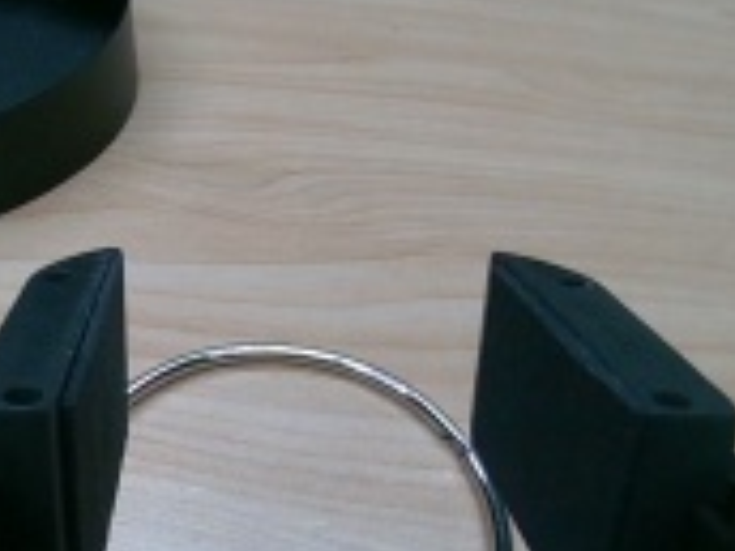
Q1. What depth would a depth sensor at the camera report for the spot at (14, 484) (centimeters)? Number only.
A1. 7.0

Q2. What depth would a depth sensor at the camera report for the spot at (53, 382) (centimeters)? Number only.
A2. 7.4

Q3. What depth would a depth sensor at the camera report for the spot at (44, 96) (centimeters)? Number only.
A3. 23.1

Q4. What depth would a depth sensor at the camera report for the spot at (549, 121) (centimeters)? Number only.
A4. 29.0

Q5. What depth would a depth sensor at the camera report for the spot at (681, 198) (centimeters)? Number only.
A5. 26.4

